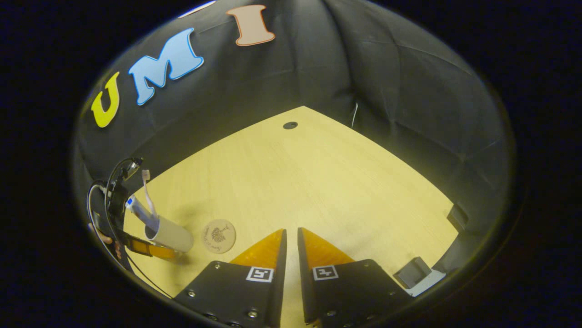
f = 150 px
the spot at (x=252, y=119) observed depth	60.7 centimeters
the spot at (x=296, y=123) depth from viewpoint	52.8 centimeters
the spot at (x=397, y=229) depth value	17.9 centimeters
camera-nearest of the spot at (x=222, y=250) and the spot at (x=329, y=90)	The spot at (x=222, y=250)
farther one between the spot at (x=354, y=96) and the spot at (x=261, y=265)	The spot at (x=354, y=96)
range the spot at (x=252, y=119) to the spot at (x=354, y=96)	49.7 centimeters
